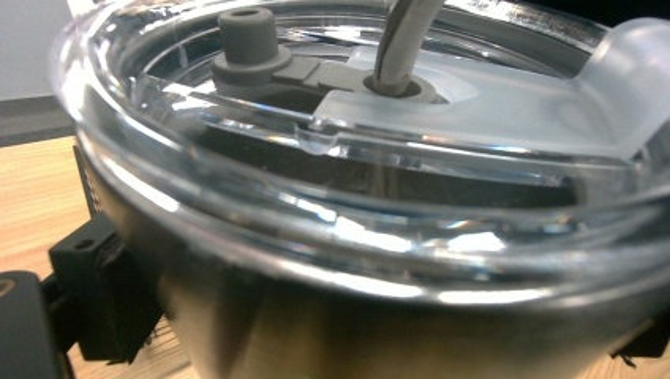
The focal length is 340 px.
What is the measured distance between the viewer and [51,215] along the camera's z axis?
0.307 m

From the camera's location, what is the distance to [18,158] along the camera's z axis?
1.167 ft

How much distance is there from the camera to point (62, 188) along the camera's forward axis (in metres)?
0.333

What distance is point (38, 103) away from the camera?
1399mm

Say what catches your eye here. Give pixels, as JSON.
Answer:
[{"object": "tumbler", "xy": [332, 261]}]

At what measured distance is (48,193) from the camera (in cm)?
32.6
